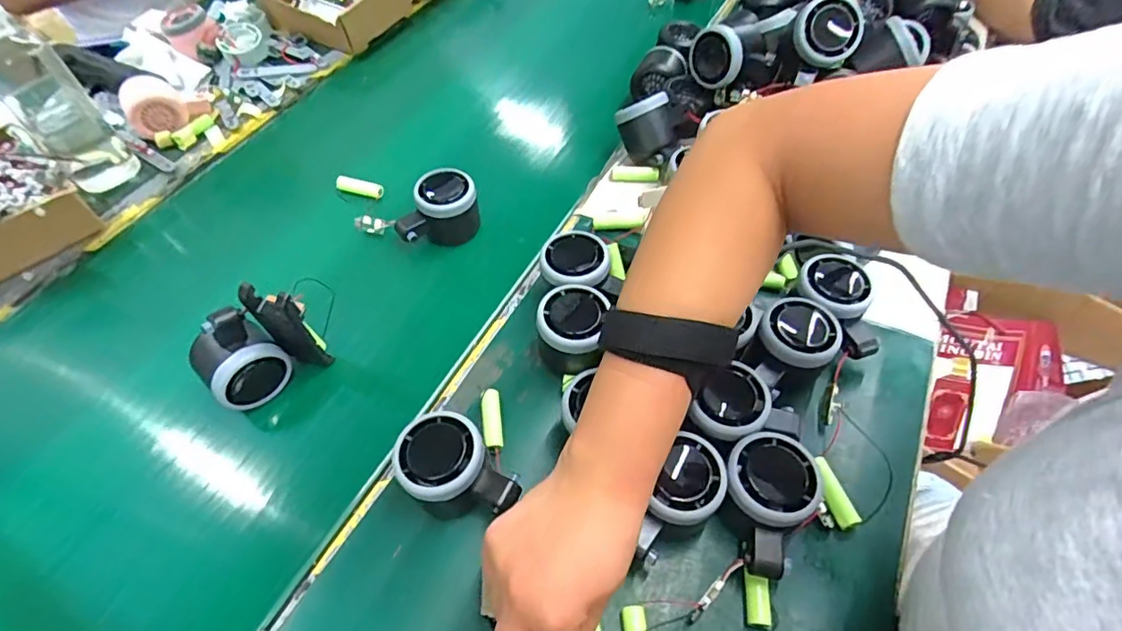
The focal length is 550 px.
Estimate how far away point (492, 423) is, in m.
0.407
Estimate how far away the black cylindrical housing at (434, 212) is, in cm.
54.5
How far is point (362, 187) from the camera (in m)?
0.583
